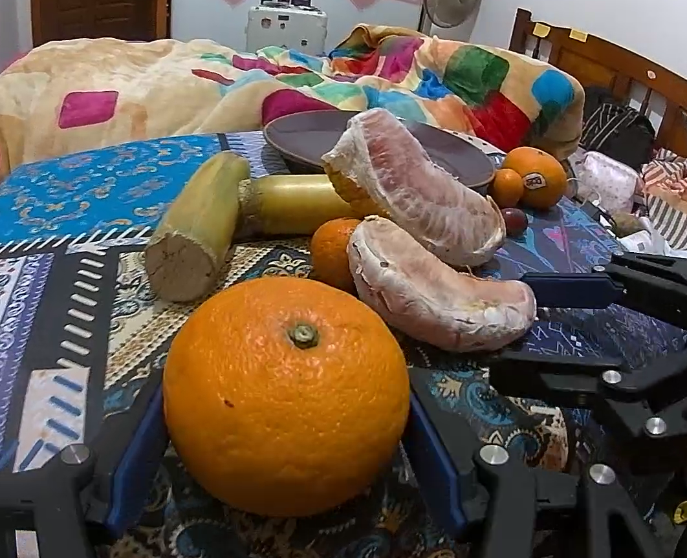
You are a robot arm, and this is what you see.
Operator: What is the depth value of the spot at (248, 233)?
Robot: 21.3 cm.
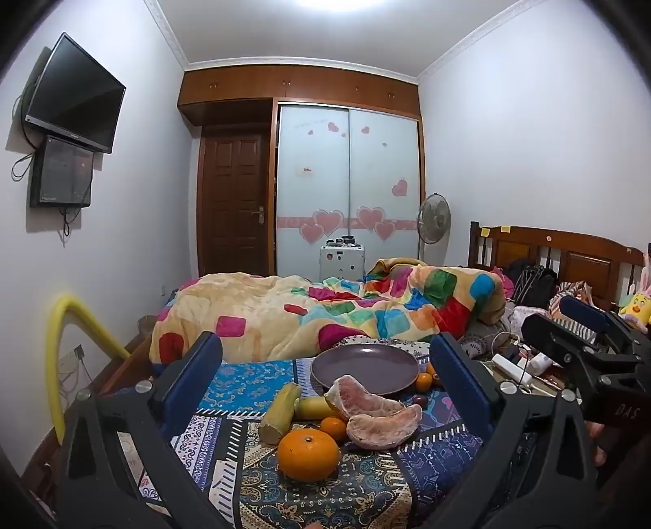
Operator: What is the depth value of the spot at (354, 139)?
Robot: 222.2 cm.
